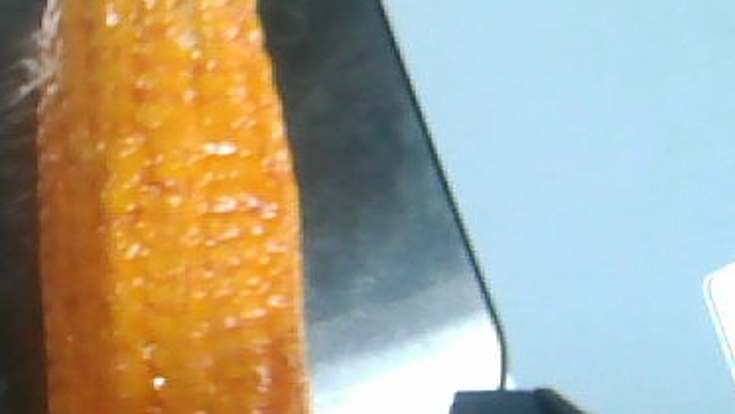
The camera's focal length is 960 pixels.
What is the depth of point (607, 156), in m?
0.267
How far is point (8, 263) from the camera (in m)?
0.172
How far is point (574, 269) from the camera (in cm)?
25.9
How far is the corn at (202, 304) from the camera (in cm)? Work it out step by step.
Actual size ~ 4.1 cm
Edges: (45, 314), (302, 298)
Apparent size = sqrt((302 - 45)**2 + (314 - 298)**2) = 257 px
Depth = focal length * actual size / apparent size = 960 * 4.1 / 257 = 15.3 cm
